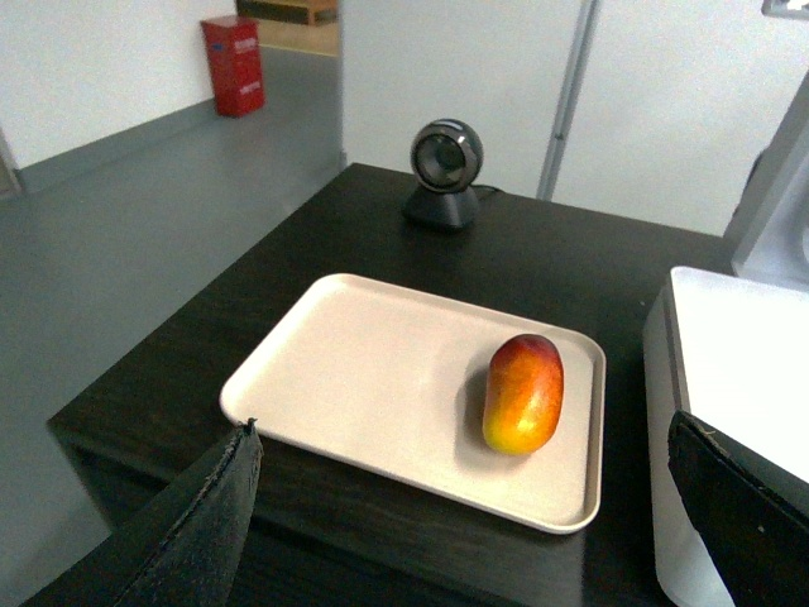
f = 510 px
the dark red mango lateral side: right
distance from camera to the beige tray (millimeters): 459
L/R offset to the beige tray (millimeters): left 51
